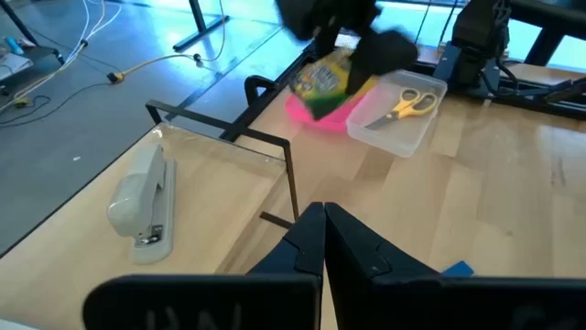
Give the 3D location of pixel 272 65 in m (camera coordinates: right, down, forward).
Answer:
(-0.193, -0.847, 2.451)

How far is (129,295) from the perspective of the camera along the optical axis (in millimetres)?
35

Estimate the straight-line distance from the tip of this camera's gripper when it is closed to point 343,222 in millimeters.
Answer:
22

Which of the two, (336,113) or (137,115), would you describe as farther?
(137,115)

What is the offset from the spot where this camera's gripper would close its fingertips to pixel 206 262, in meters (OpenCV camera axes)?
(-0.088, 0.063, 0.147)

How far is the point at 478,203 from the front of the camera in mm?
447

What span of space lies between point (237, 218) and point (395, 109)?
0.434m

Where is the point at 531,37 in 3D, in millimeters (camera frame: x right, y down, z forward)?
(997, -553, 1239)

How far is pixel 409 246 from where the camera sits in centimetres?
40.9

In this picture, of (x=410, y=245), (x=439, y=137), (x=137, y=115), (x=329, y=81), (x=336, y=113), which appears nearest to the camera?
(x=329, y=81)

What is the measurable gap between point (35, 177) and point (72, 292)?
206.8 centimetres

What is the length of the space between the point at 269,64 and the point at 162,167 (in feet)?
7.607

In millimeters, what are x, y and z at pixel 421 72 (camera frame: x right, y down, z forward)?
(293, -221, 687)

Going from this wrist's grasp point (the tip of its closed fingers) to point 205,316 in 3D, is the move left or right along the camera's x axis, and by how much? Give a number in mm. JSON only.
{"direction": "left", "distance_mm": 21}

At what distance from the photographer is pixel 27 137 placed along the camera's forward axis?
2030 mm

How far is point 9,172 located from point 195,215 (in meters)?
2.262

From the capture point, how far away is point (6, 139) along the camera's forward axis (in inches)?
79.92

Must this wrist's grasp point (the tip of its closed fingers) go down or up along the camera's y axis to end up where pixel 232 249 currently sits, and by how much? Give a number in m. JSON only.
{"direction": "down", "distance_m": 0.055}

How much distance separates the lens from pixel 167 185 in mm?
307

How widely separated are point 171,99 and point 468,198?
2.205 meters

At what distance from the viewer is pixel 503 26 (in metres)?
0.517

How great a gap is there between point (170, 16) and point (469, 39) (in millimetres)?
3537

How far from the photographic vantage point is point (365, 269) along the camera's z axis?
62 millimetres

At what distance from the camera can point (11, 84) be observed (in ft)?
8.168

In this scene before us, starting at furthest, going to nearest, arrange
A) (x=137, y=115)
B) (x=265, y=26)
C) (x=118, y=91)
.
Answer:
(x=265, y=26)
(x=118, y=91)
(x=137, y=115)

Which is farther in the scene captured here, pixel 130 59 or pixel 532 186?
pixel 130 59

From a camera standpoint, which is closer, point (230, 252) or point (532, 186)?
point (230, 252)
